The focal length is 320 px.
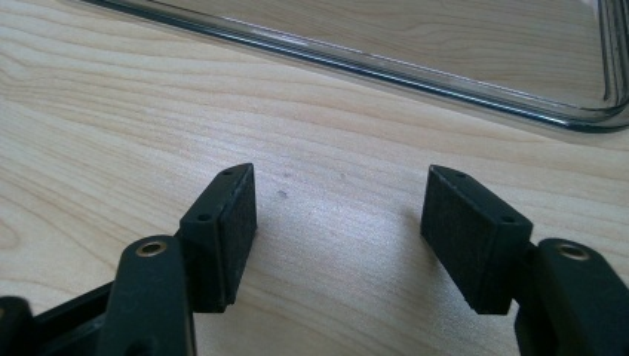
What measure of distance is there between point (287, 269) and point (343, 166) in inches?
1.63

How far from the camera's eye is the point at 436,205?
8.6 centimetres

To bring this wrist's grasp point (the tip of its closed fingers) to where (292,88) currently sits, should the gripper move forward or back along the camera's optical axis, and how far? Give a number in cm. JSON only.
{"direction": "forward", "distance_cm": 2.4}

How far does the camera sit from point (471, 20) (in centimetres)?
15.8

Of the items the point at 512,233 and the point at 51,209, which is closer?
the point at 512,233

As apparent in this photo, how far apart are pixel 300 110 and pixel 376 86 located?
0.03 meters

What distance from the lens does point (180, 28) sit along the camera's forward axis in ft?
0.51

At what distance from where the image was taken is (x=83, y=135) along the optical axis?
124 mm

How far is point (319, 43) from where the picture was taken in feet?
0.49

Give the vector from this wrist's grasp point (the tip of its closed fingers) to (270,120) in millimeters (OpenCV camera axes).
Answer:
(-26, -29, 15)

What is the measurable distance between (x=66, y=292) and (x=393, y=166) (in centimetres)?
11.2

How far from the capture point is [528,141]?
0.12 metres

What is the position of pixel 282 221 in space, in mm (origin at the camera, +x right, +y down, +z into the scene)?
(-10, 15, 107)

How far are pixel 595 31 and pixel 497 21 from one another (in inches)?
1.76

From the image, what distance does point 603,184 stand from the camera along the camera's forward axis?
0.11 meters

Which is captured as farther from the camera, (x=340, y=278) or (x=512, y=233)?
(x=340, y=278)

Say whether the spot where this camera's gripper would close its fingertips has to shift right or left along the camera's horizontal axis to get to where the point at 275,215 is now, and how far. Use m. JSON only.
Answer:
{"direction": "left", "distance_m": 0.022}

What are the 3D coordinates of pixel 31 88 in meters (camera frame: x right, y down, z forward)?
(-0.120, -0.038, 0.136)

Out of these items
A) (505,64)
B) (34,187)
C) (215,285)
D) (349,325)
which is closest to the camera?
(215,285)

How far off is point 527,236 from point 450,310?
0.135 ft

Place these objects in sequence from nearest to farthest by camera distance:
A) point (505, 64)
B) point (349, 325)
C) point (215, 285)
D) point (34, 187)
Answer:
point (215, 285)
point (349, 325)
point (34, 187)
point (505, 64)

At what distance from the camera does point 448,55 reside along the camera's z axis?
0.14m

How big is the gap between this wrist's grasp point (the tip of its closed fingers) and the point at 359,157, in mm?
17

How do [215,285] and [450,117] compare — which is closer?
[215,285]

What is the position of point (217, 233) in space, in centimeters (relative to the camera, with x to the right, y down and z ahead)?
(-1.8, 1.0, 6.0)

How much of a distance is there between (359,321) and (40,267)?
98 millimetres

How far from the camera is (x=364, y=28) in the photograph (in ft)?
0.51
